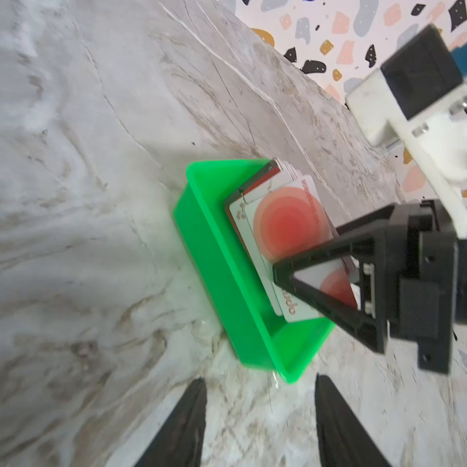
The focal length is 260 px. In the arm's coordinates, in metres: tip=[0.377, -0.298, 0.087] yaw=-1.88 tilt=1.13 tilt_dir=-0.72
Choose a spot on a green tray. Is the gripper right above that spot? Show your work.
Green tray: pixel (261, 349)
Where the gripper would land: (168, 400)
Offset right in the image ≈ 0.035 m
Offset up in the image ≈ 0.024 m
Image right, in the arm's axes = (cos(yaw), sin(yaw)) = (cos(-1.88), sin(-1.88)) = (-0.304, -0.953)
Image up, in the arm's axes = (-sin(yaw), cos(yaw)) = (0.953, -0.304)
Move = offset right · image right + offset up · image up = 0.035 · (-0.304, -0.953) + 0.024 · (0.953, -0.304) = (0.012, -0.041) m
New position = tip + move = (0.377, -0.298) + (0.012, -0.041) = (0.389, -0.339) m
Distance to move = √(0.012² + (-0.041)²) = 0.043 m
Lined up (within 0.02 m)? 0.043 ≥ 0.02, so no
